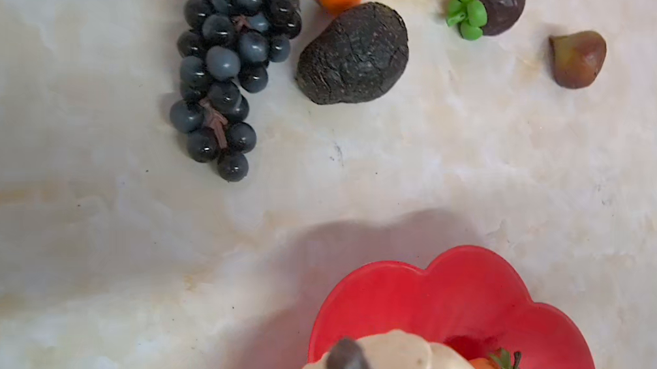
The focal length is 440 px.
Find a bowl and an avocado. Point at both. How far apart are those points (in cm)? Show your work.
Bowl: pixel (460, 302), depth ≈ 29.6 cm
Avocado: pixel (351, 64), depth ≈ 27.9 cm
Gap across the image ≈ 16.3 cm
Depth gap = 29.6 - 27.9 = 1.7 cm
Straight-line distance = sqrt(gap across the image^2 + depth gap^2) = sqrt(16.3^2 + 1.7^2) = 16.4 cm
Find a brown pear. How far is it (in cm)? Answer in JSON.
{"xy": [578, 50], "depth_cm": 41.9}
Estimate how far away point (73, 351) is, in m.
0.215
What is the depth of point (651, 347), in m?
0.426
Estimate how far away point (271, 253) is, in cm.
27.3
